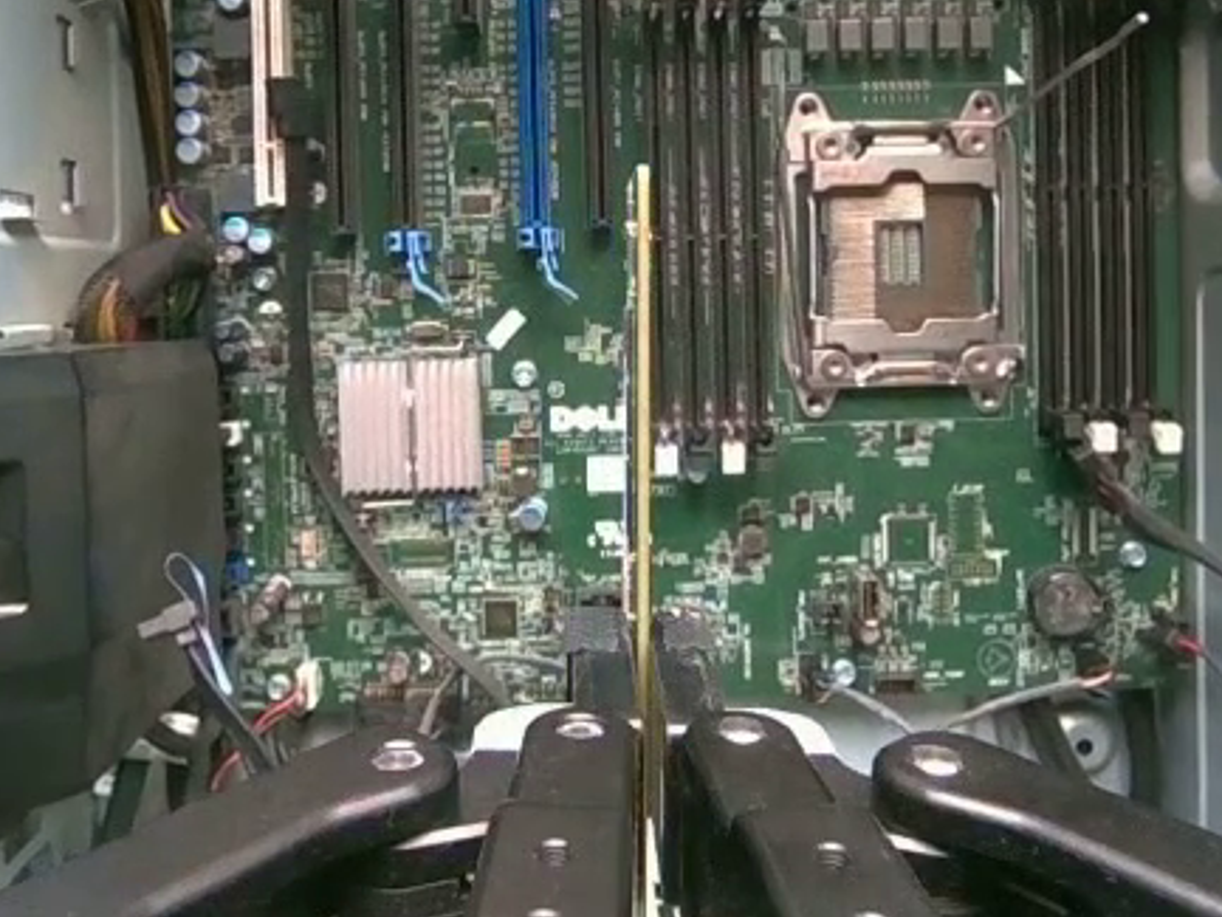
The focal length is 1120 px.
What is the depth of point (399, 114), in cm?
35.6
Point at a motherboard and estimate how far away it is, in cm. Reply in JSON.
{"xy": [867, 29], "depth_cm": 35.7}
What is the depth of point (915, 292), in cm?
35.8
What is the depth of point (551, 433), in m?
0.36
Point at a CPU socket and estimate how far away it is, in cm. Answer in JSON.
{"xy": [898, 238], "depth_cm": 35.8}
